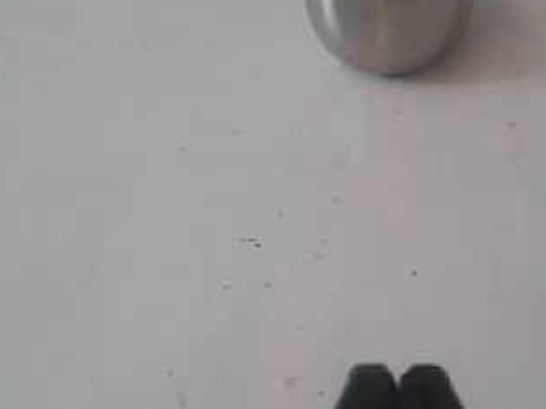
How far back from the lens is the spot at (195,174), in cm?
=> 35.1 cm or so.
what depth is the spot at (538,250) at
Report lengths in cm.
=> About 28.7 cm.
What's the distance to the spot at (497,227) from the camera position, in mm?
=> Its depth is about 299 mm.
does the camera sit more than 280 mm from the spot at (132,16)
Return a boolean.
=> true
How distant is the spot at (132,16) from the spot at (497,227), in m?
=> Looks like 0.238 m.
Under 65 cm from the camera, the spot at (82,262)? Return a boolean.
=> true
